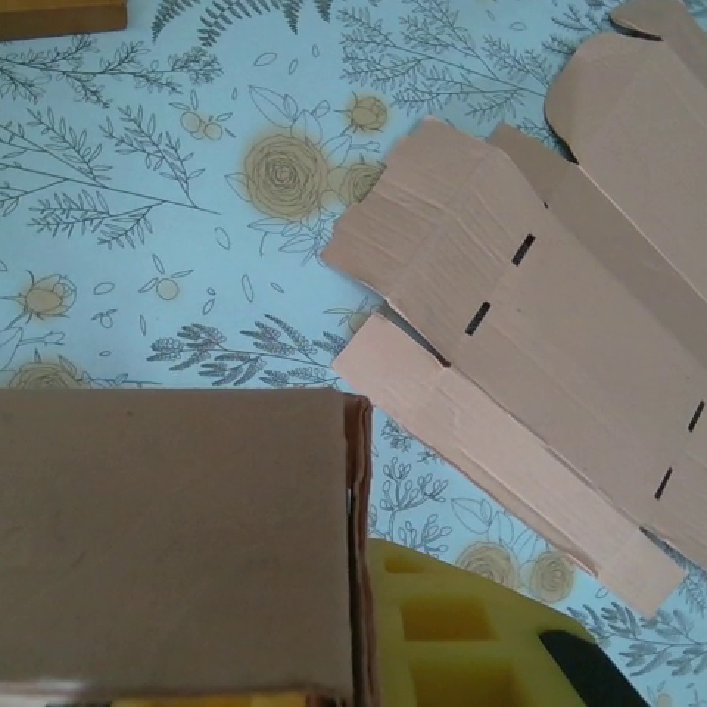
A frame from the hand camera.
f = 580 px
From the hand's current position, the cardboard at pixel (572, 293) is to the right.
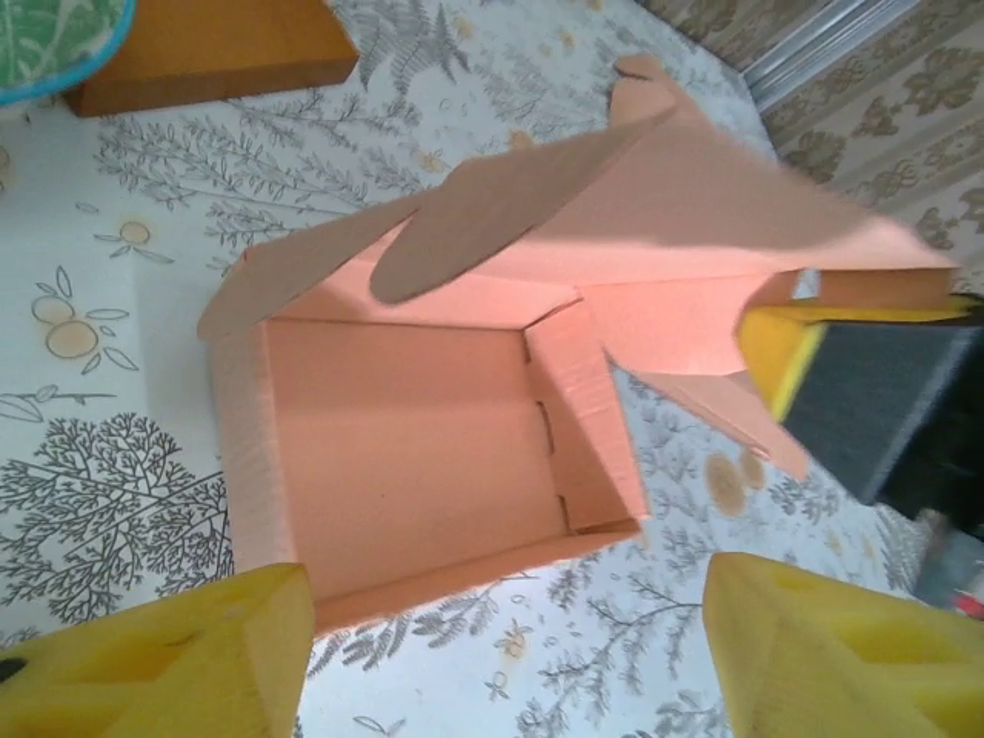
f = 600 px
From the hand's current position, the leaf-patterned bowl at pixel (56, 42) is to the left.
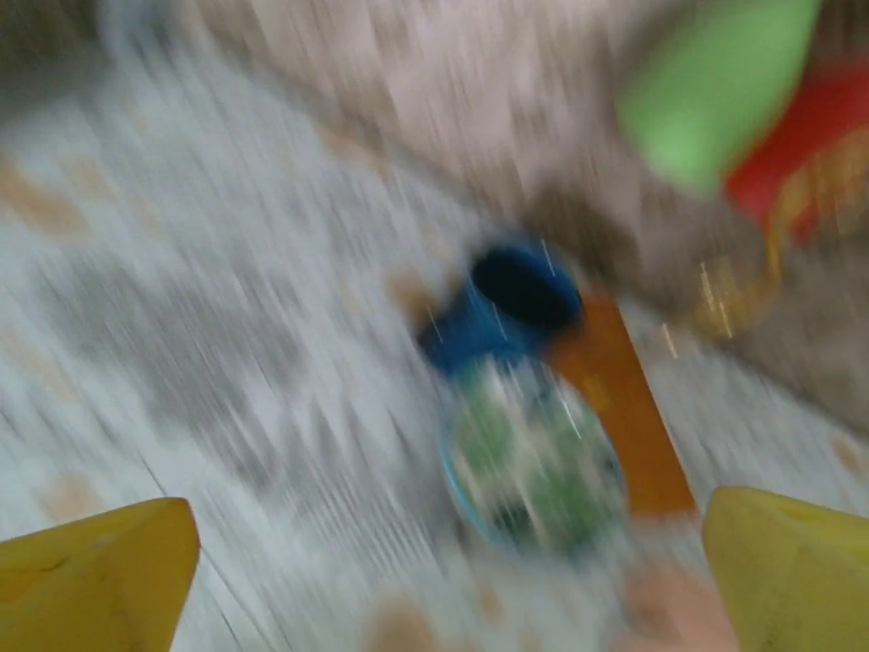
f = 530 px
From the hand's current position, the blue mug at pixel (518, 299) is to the right.
